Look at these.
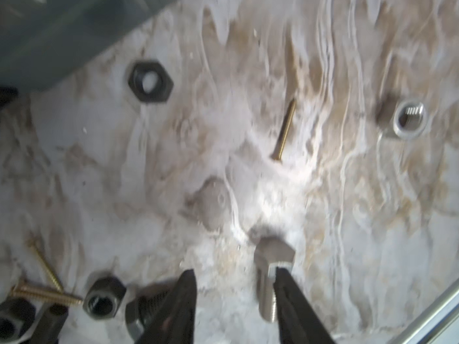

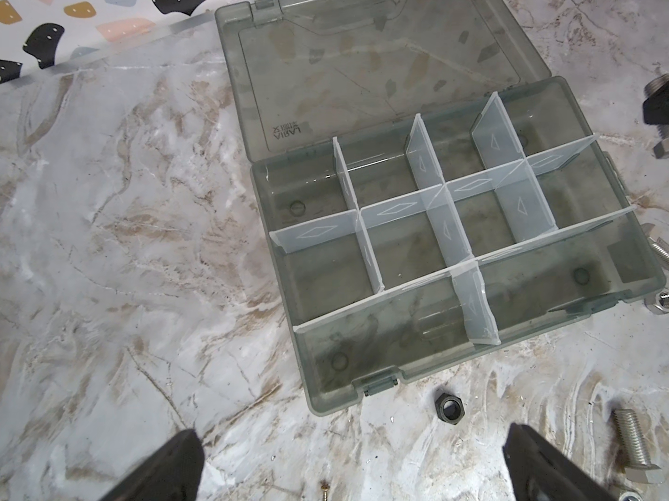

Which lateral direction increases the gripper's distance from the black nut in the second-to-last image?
right

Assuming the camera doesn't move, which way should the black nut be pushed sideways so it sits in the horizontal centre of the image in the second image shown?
left

